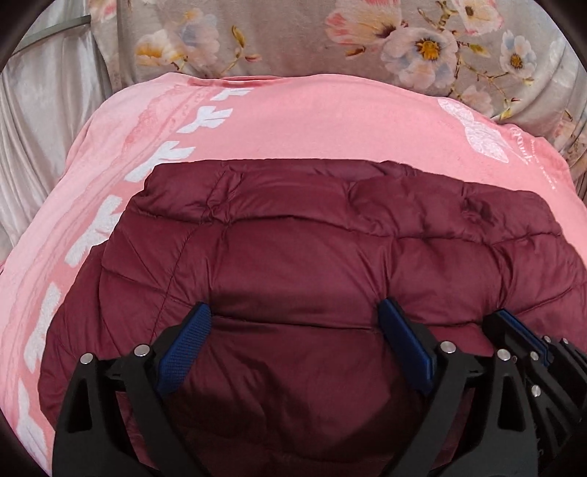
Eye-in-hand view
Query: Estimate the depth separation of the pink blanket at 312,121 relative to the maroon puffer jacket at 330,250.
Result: 221 mm
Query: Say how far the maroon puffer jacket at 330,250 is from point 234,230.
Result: 58 mm
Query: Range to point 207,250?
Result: 125 mm
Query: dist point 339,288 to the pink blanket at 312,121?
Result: 318 mm
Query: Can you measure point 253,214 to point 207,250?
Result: 37 mm
